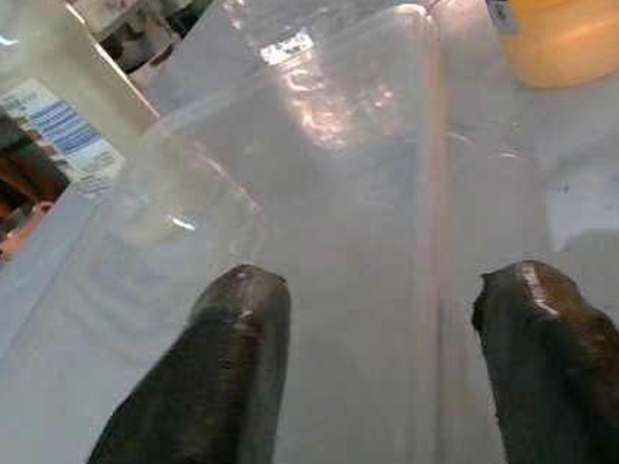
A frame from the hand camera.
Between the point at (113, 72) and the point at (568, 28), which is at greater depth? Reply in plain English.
The point at (113, 72), it's more distant.
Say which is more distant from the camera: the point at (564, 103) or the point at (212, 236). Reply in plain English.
The more distant is the point at (212, 236).
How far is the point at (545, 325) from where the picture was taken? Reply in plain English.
Somewhere near 7.3 cm.
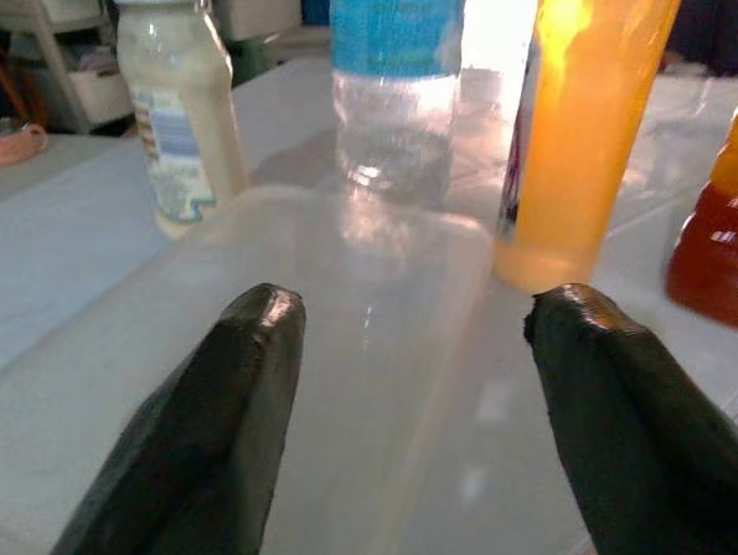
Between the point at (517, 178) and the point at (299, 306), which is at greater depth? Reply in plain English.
The point at (517, 178), it's more distant.
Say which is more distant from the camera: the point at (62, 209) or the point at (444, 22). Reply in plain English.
The more distant is the point at (62, 209).
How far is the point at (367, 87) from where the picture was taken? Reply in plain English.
Somewhere near 22.9 cm.
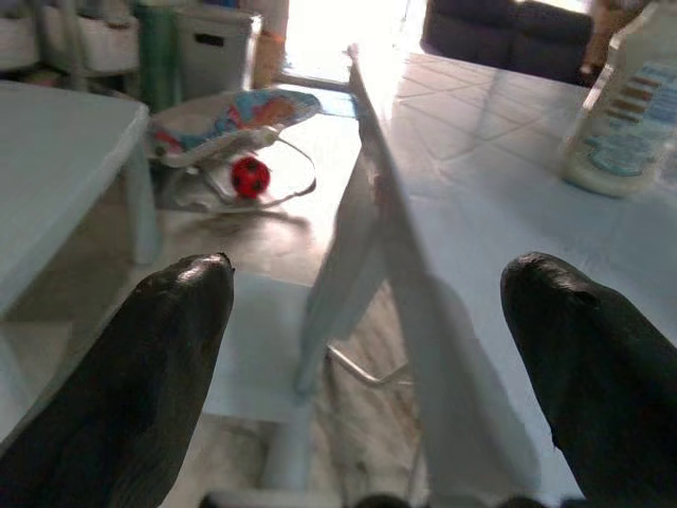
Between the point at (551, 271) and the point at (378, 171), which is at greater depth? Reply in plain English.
The point at (378, 171), it's more distant.
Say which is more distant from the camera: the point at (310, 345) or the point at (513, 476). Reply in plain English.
The more distant is the point at (310, 345).
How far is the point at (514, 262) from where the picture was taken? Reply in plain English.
Somewhere near 9.9 cm.
